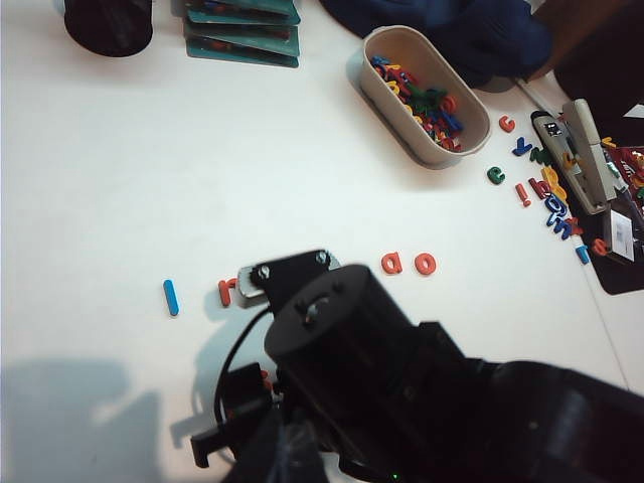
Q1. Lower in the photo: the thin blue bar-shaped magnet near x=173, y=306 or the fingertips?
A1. the fingertips

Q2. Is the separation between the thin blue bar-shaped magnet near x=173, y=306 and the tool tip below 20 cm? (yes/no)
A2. no

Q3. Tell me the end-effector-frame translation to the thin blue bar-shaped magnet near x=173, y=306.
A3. 12.8 cm left, then 15.9 cm down, then 25.2 cm forward

